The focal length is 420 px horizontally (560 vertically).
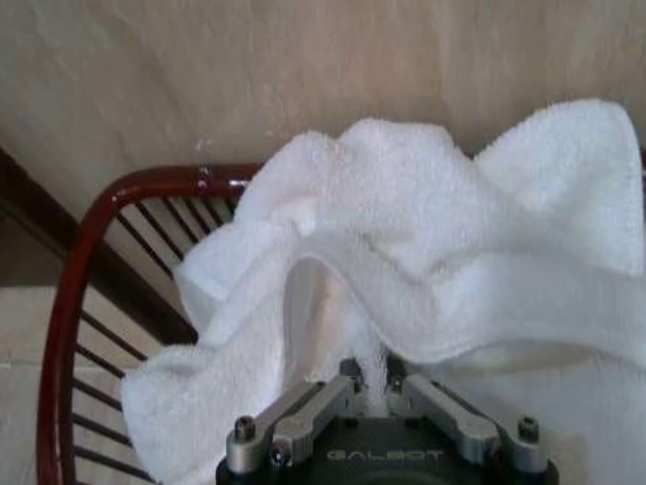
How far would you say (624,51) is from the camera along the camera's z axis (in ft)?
0.618

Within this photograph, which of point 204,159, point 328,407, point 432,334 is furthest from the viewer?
point 204,159

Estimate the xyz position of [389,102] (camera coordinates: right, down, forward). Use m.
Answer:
(0.037, -0.059, 0.232)

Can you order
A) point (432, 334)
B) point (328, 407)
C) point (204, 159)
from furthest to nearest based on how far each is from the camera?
point (204, 159), point (432, 334), point (328, 407)

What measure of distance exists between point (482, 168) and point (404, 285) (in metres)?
0.068

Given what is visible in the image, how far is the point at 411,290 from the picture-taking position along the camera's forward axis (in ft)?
0.661

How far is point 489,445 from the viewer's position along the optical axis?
0.125 m

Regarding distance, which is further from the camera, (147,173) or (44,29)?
(147,173)

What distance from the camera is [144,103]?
26.8 centimetres

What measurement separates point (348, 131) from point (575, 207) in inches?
4.82

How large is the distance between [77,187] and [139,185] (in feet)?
0.271

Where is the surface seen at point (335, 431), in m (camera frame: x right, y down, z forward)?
(0.005, 0.048, 0.144)

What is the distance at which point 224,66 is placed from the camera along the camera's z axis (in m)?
0.237

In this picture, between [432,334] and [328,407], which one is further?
[432,334]

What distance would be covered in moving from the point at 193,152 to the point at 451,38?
181mm

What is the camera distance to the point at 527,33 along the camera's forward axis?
0.627 ft

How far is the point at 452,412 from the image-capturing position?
14.0 centimetres

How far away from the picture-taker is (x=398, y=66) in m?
0.216

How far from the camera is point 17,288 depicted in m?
0.849

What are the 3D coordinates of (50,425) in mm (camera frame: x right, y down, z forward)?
(-158, 79, 254)

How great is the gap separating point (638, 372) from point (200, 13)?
0.238 meters

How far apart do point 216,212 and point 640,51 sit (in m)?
0.267

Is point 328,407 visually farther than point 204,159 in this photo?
No
